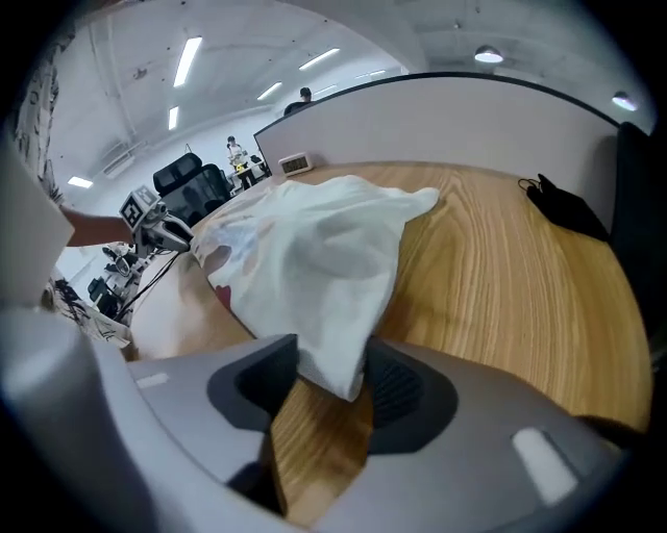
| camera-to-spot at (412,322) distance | 11.1 cm |
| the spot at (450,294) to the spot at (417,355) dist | 8.3 cm |
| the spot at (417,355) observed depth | 6.3 cm |
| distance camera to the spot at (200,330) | 14.6 cm |
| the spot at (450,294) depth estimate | 11.6 cm |
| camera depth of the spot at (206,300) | 18.1 cm |
